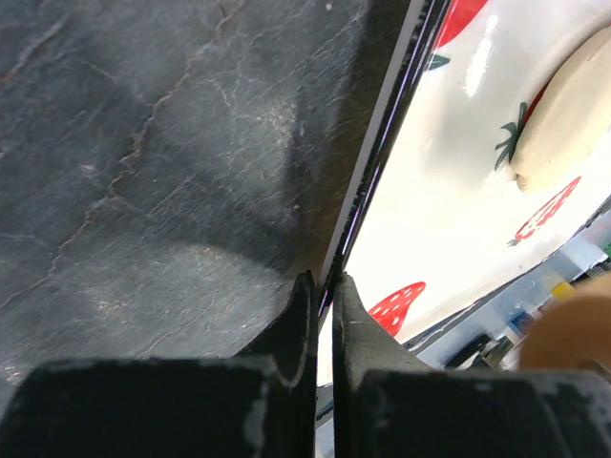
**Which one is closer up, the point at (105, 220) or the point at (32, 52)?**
point at (32, 52)

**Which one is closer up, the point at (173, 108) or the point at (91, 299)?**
point at (173, 108)

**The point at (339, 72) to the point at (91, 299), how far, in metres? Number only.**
0.082

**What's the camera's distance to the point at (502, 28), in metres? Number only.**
0.108

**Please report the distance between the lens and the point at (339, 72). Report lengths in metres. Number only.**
0.094

